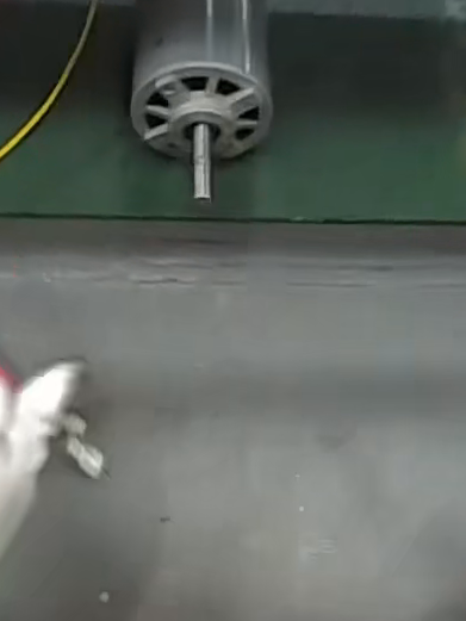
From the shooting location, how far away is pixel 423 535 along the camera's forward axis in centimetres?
36.1

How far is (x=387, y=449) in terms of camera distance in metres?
0.378

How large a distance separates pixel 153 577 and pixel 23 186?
23.8cm

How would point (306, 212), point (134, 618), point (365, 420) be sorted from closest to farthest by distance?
point (134, 618) → point (365, 420) → point (306, 212)

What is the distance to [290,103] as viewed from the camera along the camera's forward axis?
0.448 meters

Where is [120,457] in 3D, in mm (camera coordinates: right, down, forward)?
(-59, 77, 372)

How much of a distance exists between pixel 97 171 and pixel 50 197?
35 millimetres

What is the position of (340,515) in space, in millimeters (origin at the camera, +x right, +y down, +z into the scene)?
(55, 106, 365)

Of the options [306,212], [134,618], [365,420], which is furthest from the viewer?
[306,212]

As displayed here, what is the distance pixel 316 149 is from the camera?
17.44 inches

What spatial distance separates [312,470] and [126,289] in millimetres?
144

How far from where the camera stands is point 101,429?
1.231 ft

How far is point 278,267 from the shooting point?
16.33 inches

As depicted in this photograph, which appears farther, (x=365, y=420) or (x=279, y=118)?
(x=279, y=118)

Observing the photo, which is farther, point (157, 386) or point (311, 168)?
point (311, 168)

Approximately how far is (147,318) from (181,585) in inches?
5.59

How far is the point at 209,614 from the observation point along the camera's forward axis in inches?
13.52

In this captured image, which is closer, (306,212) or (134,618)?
(134,618)

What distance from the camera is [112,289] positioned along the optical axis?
1.319ft

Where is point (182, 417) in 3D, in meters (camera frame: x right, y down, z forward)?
(-0.027, 0.058, 0.385)

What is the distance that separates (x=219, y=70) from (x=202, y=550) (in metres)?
0.251

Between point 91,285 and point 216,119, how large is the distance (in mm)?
118

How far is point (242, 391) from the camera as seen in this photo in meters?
0.390
